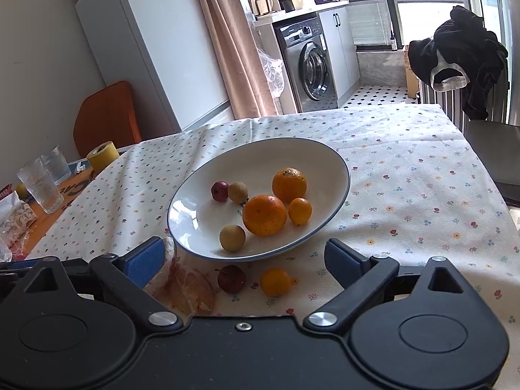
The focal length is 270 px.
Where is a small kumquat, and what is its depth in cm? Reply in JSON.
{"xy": [275, 282], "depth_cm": 21.5}
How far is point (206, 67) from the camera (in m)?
1.204
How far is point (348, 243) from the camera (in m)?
0.240
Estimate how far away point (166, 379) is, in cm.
3.8
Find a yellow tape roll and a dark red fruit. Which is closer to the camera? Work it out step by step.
Yellow tape roll: at (103, 155), depth ≈ 61.1 cm
Dark red fruit: at (231, 278), depth ≈ 23.4 cm
Depths: 23.4 < 61.1
Answer: dark red fruit
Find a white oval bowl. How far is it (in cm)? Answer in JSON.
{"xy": [265, 156], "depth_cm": 37.6}
